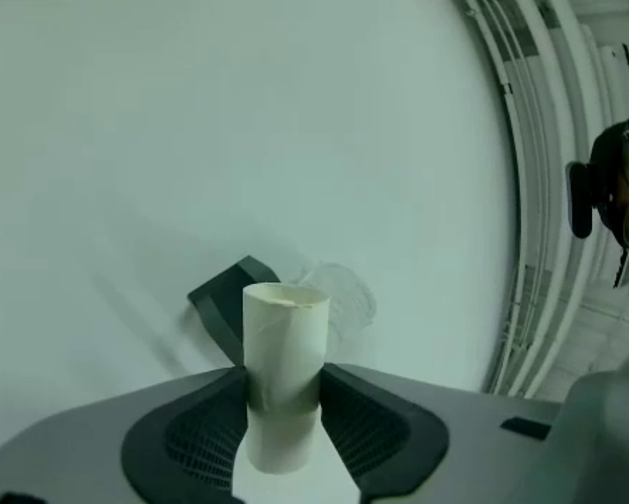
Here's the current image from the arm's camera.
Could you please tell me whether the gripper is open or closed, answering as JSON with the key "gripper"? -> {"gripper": "closed"}
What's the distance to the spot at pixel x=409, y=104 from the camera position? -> 16 inches
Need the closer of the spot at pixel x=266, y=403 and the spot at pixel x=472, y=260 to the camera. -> the spot at pixel x=266, y=403
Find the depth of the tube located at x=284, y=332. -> 3 inches
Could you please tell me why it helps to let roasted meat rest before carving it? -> Resting helps the meat keep more of its juices when it is cut.
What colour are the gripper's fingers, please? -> Black
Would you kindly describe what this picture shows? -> A gripper with black fingers holds a white cylinder above a pale surface, with a dark angular block and a clear, crumpled-looking item behind it and white pipes or cables off to the right.
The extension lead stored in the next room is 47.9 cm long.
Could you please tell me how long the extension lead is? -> 47.9 cm
